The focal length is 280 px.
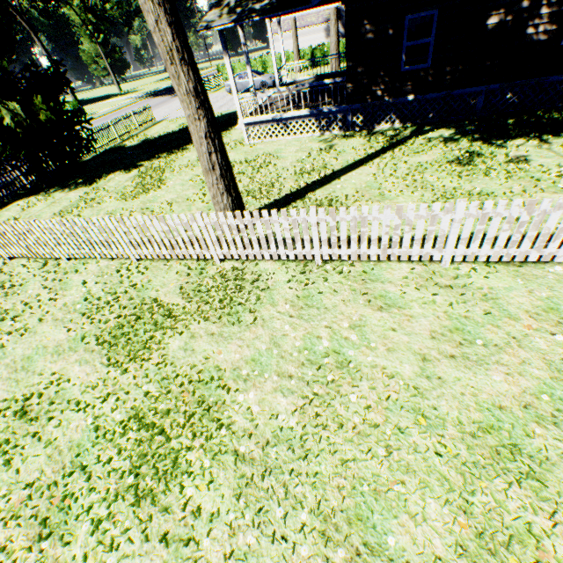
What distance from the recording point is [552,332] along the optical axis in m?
4.19

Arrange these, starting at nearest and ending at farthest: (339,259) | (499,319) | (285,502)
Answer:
(285,502) < (499,319) < (339,259)

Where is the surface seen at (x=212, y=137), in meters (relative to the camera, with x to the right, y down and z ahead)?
(-1.56, -3.25, 6.37)

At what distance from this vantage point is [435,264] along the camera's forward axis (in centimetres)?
566

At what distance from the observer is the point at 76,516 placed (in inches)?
138

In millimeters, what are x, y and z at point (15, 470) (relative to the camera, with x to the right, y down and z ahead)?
(-3840, 2723, 4062)

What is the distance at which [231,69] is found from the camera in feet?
40.1

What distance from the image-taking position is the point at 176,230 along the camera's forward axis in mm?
6504

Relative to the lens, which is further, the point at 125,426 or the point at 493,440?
the point at 125,426

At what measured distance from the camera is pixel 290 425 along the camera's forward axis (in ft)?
12.7

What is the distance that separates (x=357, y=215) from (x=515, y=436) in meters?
3.86

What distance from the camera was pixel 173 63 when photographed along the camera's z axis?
5449 millimetres

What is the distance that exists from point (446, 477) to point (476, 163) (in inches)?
340

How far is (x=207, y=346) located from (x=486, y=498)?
14.0 ft

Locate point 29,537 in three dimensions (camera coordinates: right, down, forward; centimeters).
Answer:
(-307, 312, 343)

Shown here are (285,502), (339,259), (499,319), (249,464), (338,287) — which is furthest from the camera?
(339,259)

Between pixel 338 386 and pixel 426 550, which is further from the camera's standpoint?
pixel 338 386

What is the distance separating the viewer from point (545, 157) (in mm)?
8016

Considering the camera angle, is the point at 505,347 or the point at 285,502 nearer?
the point at 285,502

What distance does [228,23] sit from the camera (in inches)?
419

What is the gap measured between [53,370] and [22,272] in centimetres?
497

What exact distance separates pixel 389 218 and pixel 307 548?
15.7 feet

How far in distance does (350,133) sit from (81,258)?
1165 cm
